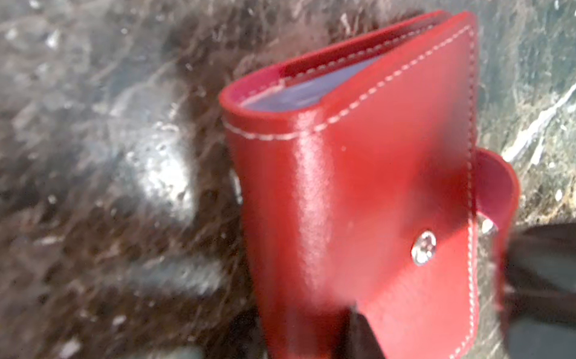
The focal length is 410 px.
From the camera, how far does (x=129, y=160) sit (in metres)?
0.074

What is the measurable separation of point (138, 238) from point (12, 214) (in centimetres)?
2.1

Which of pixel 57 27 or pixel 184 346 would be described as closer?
pixel 57 27

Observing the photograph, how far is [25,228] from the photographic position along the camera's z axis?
0.068 meters

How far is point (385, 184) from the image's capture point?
8.8 cm

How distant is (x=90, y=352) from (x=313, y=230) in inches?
1.78

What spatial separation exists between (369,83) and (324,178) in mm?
19

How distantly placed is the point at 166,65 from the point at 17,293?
0.137ft

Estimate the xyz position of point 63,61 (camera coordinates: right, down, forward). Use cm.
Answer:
(-3.5, -1.8, 6.3)

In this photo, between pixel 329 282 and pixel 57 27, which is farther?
pixel 329 282

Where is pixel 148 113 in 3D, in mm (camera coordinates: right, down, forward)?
(-25, -11, 73)

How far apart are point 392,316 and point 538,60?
0.380 ft

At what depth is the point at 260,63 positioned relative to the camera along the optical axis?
0.083m

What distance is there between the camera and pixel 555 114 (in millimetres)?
175

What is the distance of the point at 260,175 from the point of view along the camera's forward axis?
72 mm

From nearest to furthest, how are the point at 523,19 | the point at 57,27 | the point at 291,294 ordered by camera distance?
the point at 57,27 → the point at 291,294 → the point at 523,19

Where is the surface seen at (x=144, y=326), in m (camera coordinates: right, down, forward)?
(-0.028, 0.026, 0.086)

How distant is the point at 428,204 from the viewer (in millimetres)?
102

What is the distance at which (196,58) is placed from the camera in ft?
0.245

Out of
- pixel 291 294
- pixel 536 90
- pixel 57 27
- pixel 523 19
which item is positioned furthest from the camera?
pixel 536 90

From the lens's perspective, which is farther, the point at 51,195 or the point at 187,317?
the point at 187,317

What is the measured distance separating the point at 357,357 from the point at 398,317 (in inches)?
1.08

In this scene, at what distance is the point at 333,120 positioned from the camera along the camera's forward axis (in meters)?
0.072
